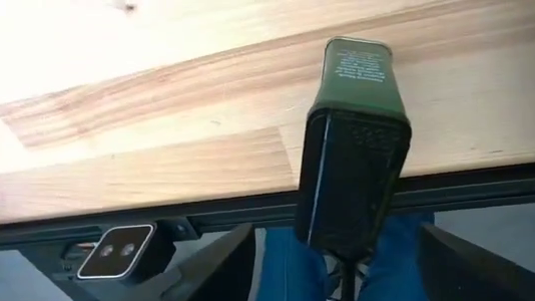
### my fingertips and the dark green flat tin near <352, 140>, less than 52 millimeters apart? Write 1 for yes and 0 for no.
1

